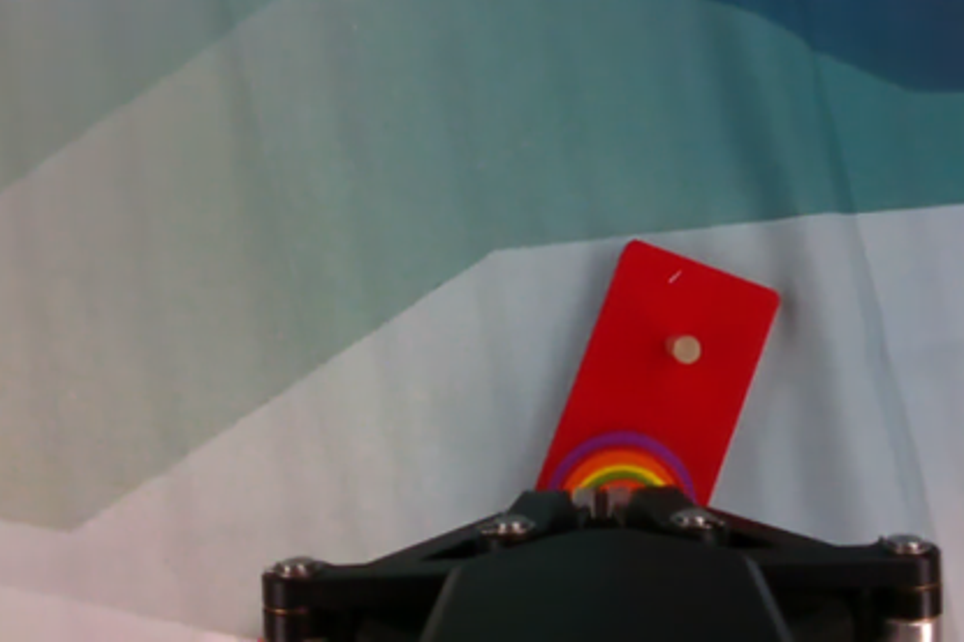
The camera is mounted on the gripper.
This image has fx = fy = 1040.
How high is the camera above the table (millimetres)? 386
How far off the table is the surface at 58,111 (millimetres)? 0
